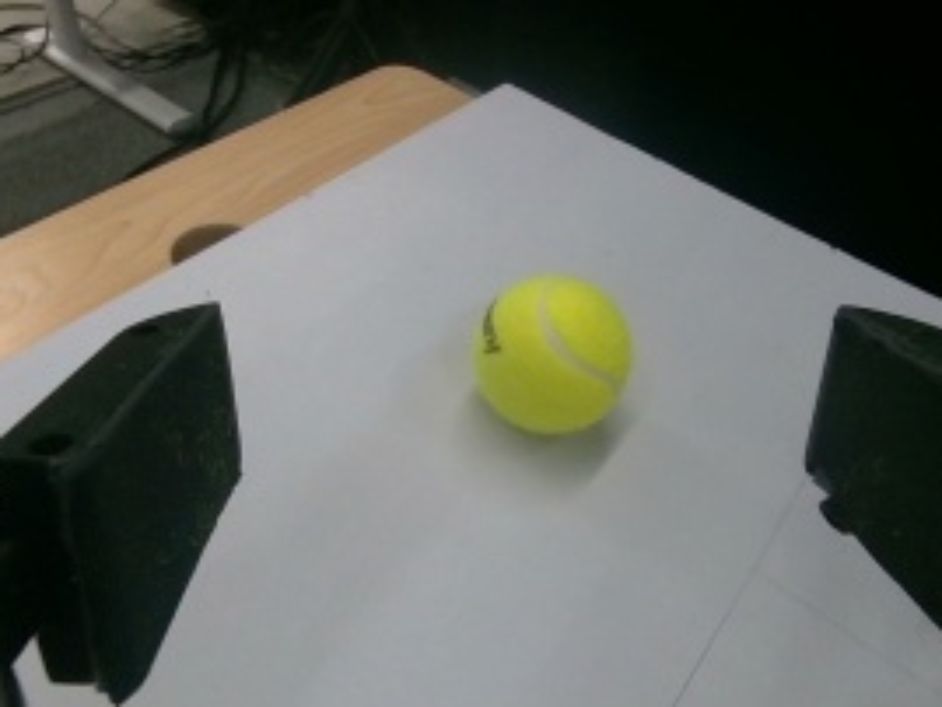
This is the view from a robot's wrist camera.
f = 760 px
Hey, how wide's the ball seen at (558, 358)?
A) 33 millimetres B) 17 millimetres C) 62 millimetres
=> C
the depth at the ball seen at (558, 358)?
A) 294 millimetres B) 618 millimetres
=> A
